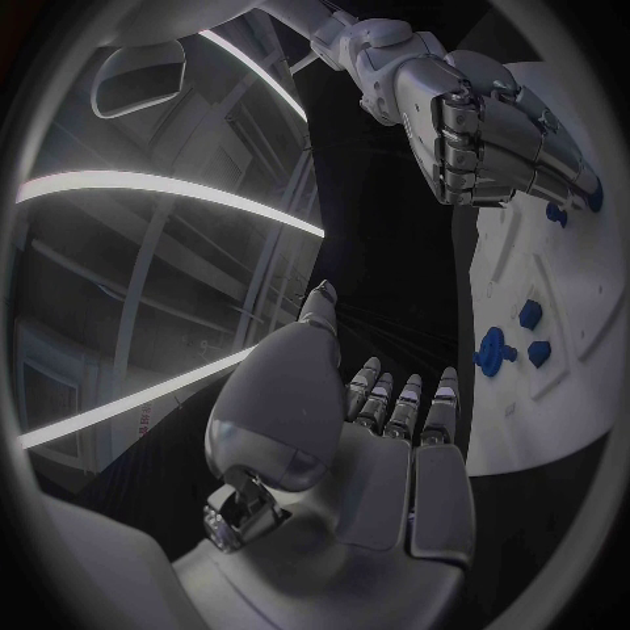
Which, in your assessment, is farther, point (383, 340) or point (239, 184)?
point (239, 184)

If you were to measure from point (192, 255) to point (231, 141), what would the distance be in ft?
5.06

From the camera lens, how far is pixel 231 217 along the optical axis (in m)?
2.27

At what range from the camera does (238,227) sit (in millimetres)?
2379

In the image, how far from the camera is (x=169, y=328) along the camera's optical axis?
191.4 centimetres

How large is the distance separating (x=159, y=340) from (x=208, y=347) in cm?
72.7

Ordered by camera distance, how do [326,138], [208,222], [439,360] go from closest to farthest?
[439,360] < [326,138] < [208,222]

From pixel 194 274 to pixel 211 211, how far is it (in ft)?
2.39

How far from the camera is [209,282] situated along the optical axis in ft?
7.26

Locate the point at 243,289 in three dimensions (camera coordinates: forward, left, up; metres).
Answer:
(2.634, 1.151, 0.332)

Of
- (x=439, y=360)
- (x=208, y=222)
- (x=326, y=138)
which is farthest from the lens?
(x=208, y=222)

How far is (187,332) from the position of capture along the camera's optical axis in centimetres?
210.2

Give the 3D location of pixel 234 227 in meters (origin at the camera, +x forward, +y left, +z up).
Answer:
(2.333, 1.216, 1.037)

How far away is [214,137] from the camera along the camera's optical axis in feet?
5.98

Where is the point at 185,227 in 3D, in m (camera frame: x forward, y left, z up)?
(1.832, 1.699, 0.914)

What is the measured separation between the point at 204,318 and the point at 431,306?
2666mm

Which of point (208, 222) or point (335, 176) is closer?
point (335, 176)

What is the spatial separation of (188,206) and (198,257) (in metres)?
0.57

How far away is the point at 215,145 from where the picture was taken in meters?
1.89

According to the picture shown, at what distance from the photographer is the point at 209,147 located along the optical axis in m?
1.83

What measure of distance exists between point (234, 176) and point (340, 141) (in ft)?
6.33

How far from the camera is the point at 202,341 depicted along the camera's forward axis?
2301mm
